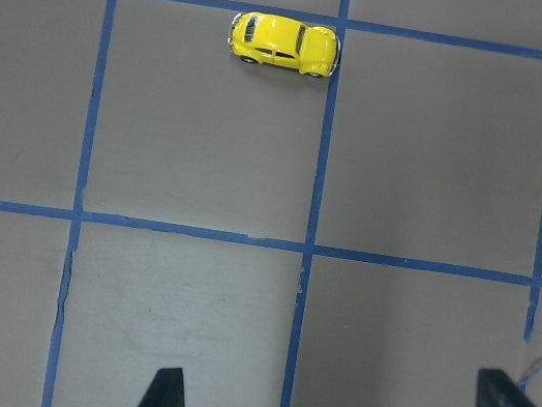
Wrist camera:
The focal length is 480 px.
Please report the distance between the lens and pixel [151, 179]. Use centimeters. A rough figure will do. 50
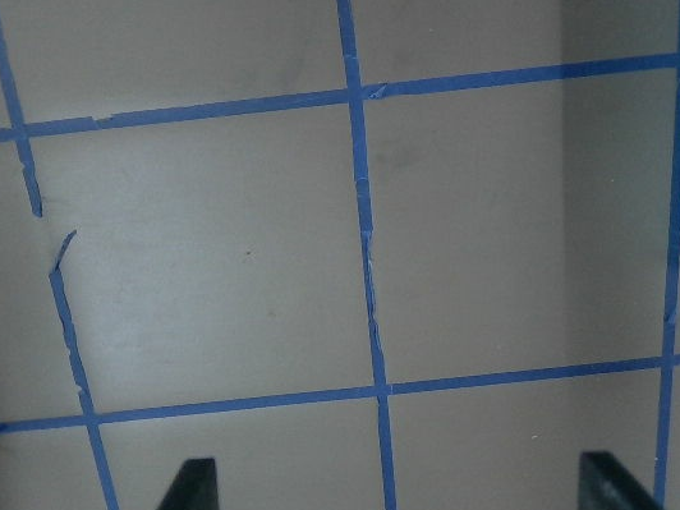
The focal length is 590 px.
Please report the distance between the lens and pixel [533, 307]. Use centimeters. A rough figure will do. 48
